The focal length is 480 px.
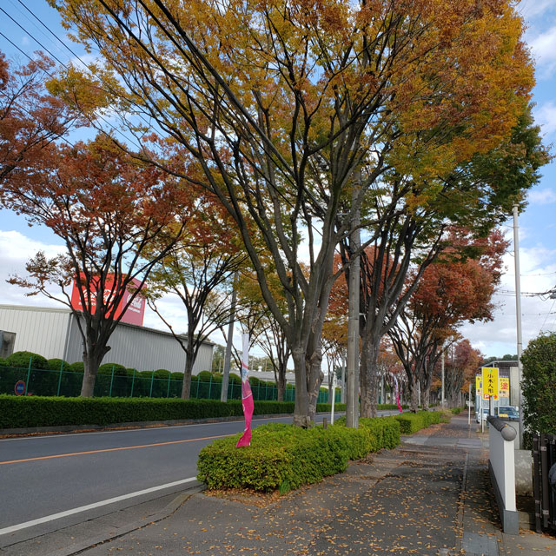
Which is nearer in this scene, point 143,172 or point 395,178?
point 395,178

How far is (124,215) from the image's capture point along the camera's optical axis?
1520 cm

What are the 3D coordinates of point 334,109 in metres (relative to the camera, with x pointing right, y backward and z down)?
(1.12, -9.47, -3.31)

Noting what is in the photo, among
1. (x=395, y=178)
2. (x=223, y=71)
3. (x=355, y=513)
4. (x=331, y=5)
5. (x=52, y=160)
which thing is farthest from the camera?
(x=52, y=160)

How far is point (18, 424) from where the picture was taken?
44.9ft

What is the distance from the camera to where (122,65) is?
8.87m

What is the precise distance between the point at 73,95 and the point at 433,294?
64.0 ft

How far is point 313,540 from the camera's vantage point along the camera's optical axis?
4832 millimetres

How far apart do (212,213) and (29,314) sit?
21.1 metres

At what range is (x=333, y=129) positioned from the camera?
31.2 feet

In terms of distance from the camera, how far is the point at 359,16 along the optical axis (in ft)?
24.2

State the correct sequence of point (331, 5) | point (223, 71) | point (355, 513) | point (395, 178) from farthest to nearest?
point (395, 178) → point (223, 71) → point (331, 5) → point (355, 513)

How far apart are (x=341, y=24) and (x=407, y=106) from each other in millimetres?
1819

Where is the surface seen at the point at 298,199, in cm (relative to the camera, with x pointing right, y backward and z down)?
(37, -868, -141)

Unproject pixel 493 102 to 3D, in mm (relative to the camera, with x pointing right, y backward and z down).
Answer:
(3911, -8789, -3200)

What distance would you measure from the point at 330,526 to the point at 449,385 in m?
66.5

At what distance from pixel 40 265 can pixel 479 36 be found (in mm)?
15145

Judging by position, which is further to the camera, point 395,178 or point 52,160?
point 52,160

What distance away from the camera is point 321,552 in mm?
4492

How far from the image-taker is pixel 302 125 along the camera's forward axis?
1041cm

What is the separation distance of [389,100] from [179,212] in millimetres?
8862

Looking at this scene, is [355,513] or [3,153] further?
[3,153]

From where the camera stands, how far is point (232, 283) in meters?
24.4
